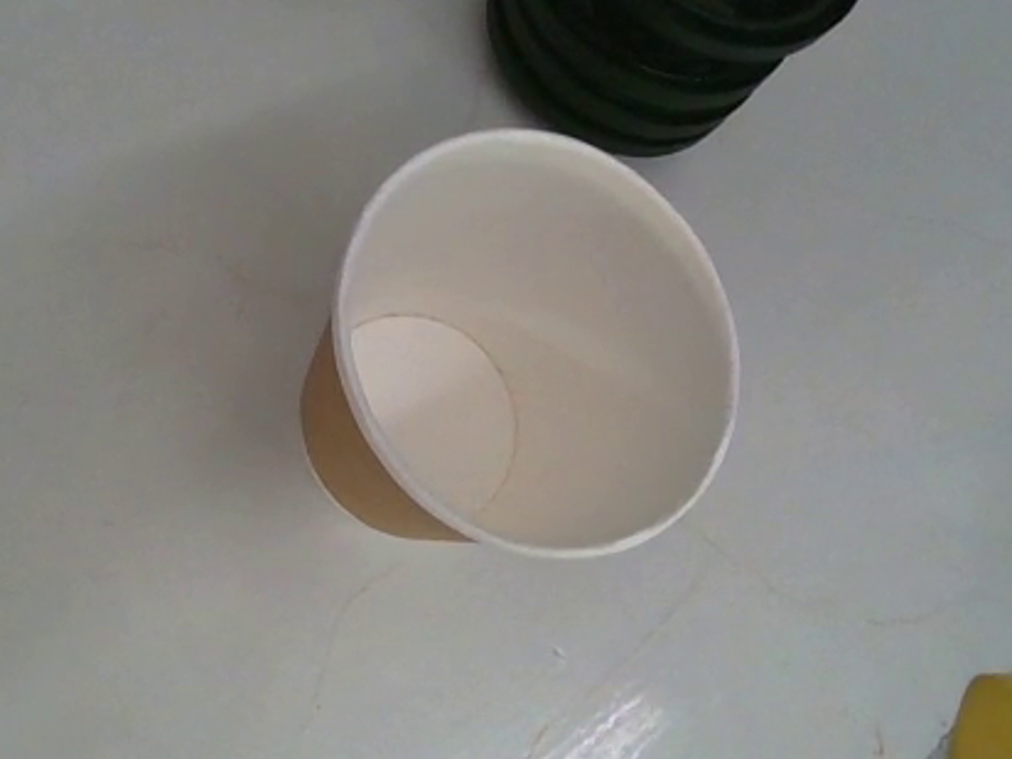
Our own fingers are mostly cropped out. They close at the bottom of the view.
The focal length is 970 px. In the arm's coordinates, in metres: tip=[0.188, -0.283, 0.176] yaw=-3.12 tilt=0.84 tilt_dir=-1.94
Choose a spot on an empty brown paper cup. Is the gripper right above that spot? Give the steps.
Empty brown paper cup: at (524, 347)
Going straight down, the gripper lands at: (211, 699)
Offset right in the picture ≈ 0.075 m
Offset up in the picture ≈ 0.091 m
Picture right, in the arm's axes = (cos(yaw), sin(yaw)) = (cos(-3.12), sin(-3.12)) = (-1.000, -0.022)
Picture up, in the arm's axes = (-sin(yaw), cos(yaw)) = (0.022, -1.000)
Move = offset right × picture right + offset up × picture up = 0.075 × (-1.000, -0.022) + 0.091 × (0.022, -1.000) = (-0.073, -0.093) m
New position = tip + move = (0.188, -0.283) + (-0.073, -0.093) = (0.115, -0.376) m
Length of the move = √((-0.073)² + (-0.093)²) = 0.118 m
Lined up (within 0.02 m)? 0.118 ≥ 0.02, so no
